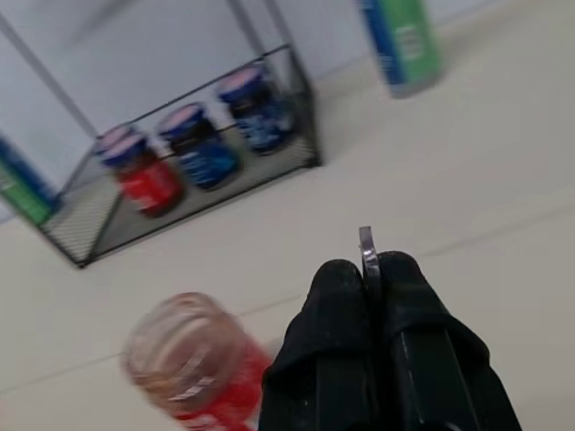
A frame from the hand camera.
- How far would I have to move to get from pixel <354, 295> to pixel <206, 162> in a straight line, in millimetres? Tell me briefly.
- Pixel <354, 295> and pixel <206, 162> are 433 mm apart.
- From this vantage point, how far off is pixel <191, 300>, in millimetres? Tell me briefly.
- Pixel <191, 300> appears at a camera distance of 241 mm.
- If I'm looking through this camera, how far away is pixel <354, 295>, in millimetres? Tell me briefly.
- Pixel <354, 295> has a depth from the camera of 79 mm.
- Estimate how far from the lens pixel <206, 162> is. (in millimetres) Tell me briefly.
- The depth of pixel <206, 162> is 496 mm.
